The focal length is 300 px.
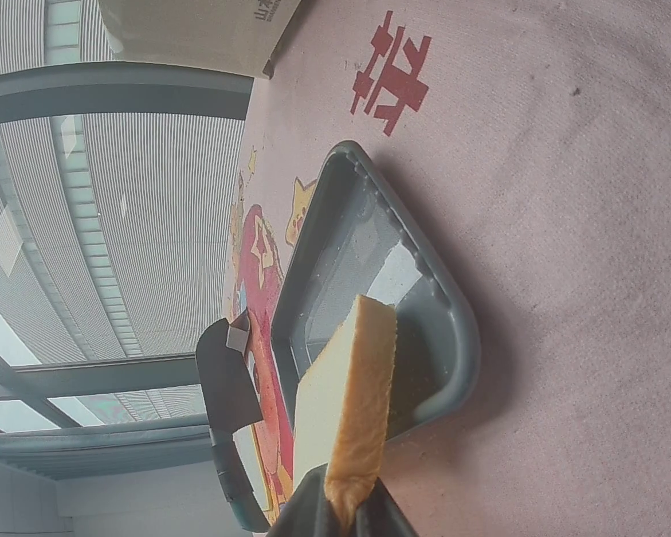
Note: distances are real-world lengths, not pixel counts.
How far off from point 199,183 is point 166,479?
3.501 m

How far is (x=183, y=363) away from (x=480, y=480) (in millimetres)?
1788

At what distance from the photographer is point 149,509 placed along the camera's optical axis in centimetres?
229.6

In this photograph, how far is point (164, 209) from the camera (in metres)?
0.868

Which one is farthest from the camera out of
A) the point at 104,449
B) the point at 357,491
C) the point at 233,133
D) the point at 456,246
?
the point at 104,449

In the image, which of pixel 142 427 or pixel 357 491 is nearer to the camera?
pixel 357 491

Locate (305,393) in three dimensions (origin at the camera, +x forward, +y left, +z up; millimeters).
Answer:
(121, 13, -54)

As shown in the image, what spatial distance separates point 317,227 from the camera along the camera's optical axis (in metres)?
0.145

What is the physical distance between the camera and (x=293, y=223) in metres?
0.204

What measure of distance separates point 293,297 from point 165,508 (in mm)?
3889

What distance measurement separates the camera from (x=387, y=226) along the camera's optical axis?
0.105 metres

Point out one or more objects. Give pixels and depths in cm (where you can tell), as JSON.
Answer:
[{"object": "tray", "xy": [444, 338]}, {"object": "bread", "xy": [347, 402], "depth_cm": 6.8}]

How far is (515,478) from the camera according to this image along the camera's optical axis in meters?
0.055

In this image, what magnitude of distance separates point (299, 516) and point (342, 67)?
18.5cm

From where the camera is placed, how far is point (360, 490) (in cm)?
5.8

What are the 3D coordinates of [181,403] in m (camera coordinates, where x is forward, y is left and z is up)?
(1.969, 1.192, -0.996)

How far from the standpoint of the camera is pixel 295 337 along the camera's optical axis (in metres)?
0.194

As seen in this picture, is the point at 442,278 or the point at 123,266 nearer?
the point at 442,278
